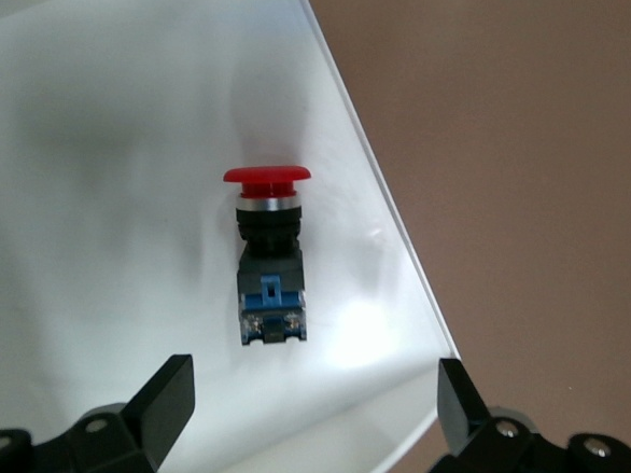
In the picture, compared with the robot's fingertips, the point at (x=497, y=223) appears higher.
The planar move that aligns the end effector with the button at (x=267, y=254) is 2 centimetres left and 4 centimetres up.
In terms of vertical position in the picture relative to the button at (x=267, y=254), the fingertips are further down.
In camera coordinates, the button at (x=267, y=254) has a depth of 19 centimetres.
